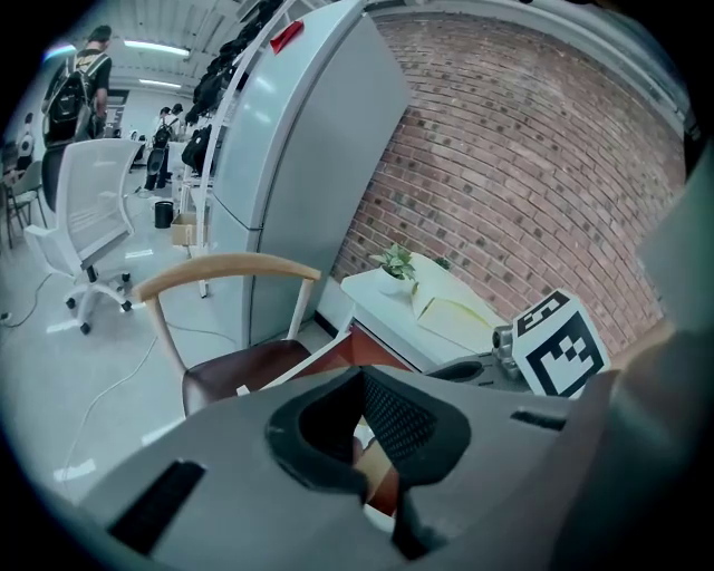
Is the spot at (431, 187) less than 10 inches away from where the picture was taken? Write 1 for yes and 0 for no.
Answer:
0
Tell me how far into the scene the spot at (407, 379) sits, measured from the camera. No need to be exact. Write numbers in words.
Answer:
Three inches
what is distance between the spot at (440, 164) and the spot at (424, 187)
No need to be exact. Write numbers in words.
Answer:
Five inches
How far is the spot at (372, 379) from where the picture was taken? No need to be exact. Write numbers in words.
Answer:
Four inches
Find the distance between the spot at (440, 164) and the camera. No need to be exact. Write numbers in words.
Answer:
Twenty-six inches
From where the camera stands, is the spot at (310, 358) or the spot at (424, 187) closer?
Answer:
The spot at (310, 358)
